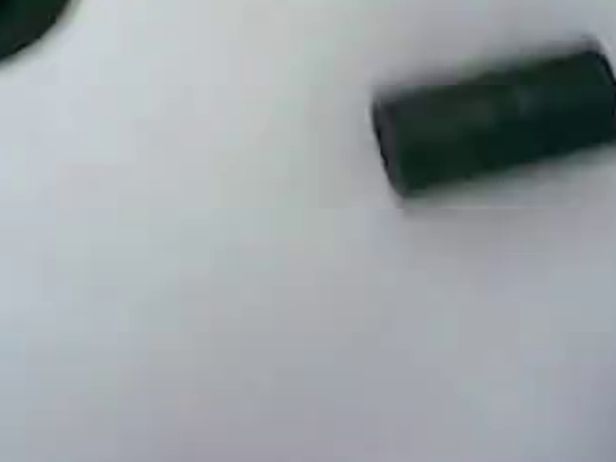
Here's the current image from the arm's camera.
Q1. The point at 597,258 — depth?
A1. approximately 12.2 inches

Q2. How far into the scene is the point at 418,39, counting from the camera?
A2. approximately 12.1 inches

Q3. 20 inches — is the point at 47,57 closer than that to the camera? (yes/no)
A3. yes

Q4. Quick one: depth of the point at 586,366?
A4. approximately 12.1 inches

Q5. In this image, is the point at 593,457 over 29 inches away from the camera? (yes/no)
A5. no

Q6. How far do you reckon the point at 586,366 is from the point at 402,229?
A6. approximately 3.0 inches

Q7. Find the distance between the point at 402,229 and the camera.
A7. approximately 11.8 inches

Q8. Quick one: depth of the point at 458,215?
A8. approximately 11.9 inches

